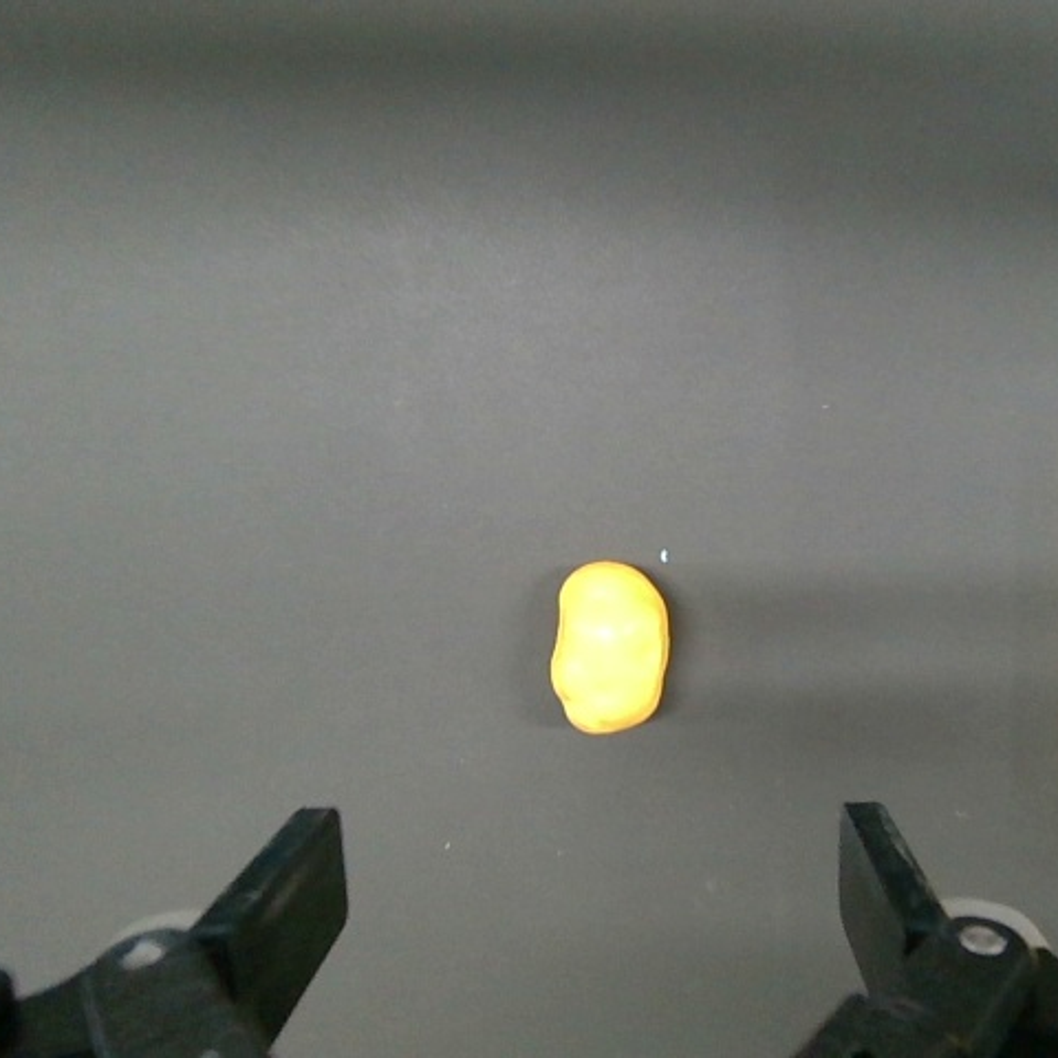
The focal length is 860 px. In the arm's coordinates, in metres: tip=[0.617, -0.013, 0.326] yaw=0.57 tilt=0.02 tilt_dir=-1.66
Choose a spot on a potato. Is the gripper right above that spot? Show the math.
Potato: pixel (611, 646)
Going straight down, the gripper lands at: (637, 598)
Error right in the image ~ -0.014 m
Error up in the image ~ -0.024 m
Image right, in the arm's axes = (cos(yaw), sin(yaw)) = (cos(0.57), sin(0.57)) = (0.842, 0.540)
Image up, in the arm's axes = (-sin(yaw), cos(yaw)) = (-0.540, 0.842)
Move = error right * image right + error up * image up = -0.014 * (0.842, 0.540) + (-0.024) * (-0.540, 0.842) = (0.001, -0.028) m
Target = tip + move = (0.617, -0.013) + (0.001, -0.028) = (0.618, -0.041) m
Length of the move = sqrt(0.001**2 + (-0.028)**2) = 0.028 m
Lined up (within 0.02 m)? 0.028 >= 0.02, so no
